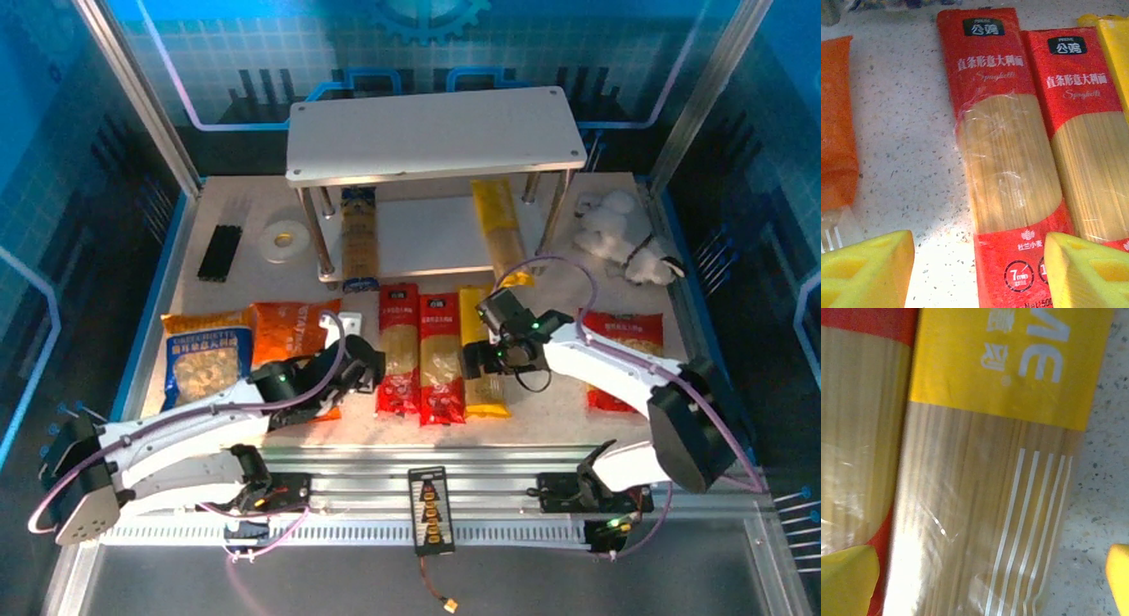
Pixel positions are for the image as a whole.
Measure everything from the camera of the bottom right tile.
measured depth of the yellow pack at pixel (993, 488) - 10.1 centimeters
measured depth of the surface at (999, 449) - 9.7 centimeters
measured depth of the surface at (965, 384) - 9.5 centimeters
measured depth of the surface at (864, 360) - 10.7 centimeters
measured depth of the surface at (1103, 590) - 12.8 centimeters
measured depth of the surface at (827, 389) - 11.1 centimeters
